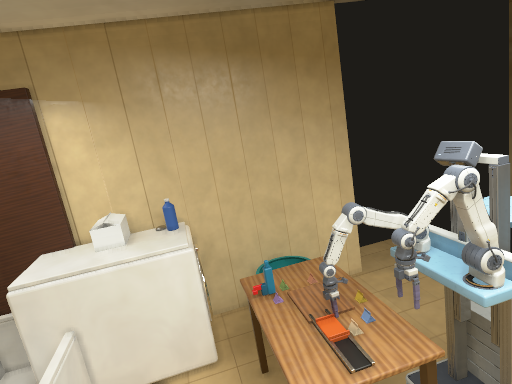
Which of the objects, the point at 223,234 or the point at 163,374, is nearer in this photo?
the point at 163,374

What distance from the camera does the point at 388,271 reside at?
3.426 metres

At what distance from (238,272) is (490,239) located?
2.289 meters

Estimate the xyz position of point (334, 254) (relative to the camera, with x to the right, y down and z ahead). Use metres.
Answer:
(0.364, 0.290, 1.533)

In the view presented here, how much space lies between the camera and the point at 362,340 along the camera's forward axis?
1.475 meters

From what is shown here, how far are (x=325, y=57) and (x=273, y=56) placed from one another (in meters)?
0.497

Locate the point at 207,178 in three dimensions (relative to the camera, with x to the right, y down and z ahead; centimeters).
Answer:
(-43.0, -12.0, 293.4)

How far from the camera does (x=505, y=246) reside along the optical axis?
136.3cm

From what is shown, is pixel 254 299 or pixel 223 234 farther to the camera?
pixel 223 234

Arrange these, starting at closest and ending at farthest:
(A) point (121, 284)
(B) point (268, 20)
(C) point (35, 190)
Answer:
(A) point (121, 284) < (C) point (35, 190) < (B) point (268, 20)

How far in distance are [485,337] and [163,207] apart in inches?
87.35

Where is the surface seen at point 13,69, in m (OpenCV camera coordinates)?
(-1.789, -0.904, 2.440)

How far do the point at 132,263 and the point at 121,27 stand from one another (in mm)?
1804

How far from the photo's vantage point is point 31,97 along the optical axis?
249.3 centimetres

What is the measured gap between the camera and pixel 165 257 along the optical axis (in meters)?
2.285

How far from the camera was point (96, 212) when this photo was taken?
2752mm

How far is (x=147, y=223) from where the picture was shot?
2871mm

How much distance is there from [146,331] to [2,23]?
2.324 metres

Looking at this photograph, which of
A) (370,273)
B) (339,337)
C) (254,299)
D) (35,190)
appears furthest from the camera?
(370,273)

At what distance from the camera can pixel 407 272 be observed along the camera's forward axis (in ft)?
3.856

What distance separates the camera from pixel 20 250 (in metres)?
2.593

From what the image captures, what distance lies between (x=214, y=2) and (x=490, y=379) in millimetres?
2943

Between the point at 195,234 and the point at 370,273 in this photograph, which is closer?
the point at 195,234
